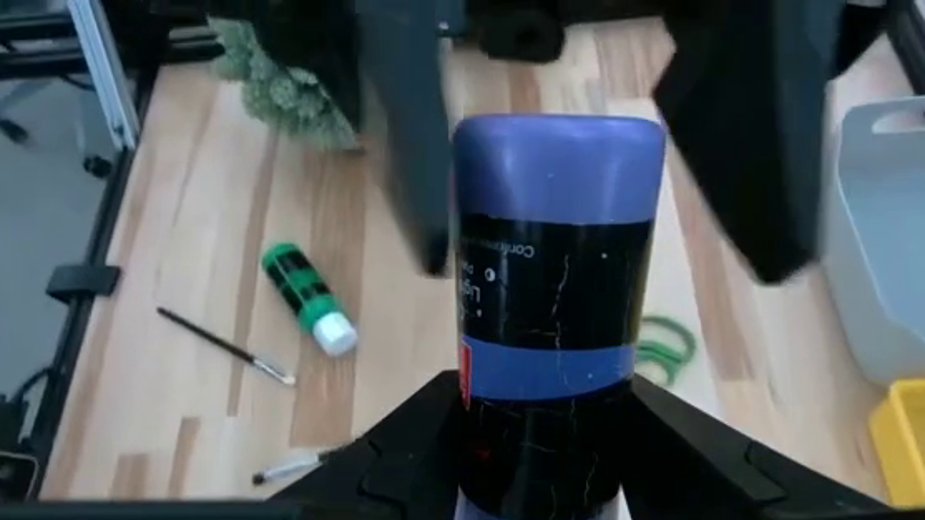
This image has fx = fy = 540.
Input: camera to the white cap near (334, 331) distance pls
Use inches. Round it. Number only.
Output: 15
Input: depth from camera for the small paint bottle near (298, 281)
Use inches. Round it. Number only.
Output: 16
